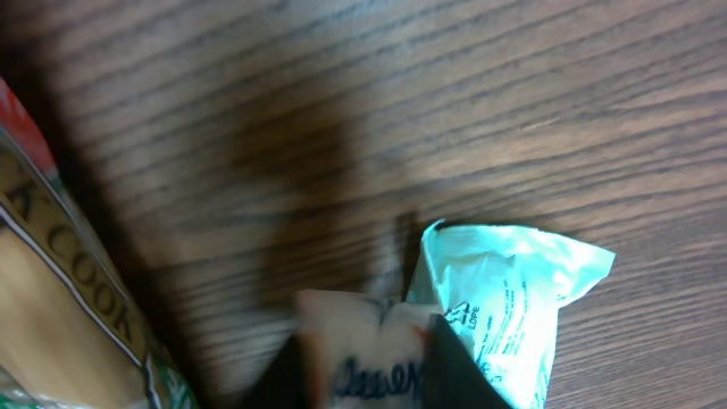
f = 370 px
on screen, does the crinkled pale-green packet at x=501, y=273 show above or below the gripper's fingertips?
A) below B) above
B) above
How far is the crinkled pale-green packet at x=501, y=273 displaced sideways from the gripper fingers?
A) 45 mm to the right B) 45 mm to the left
A) 45 mm to the right
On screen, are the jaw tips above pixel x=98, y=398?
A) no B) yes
B) yes
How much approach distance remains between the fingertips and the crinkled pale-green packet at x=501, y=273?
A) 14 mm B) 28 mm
B) 28 mm
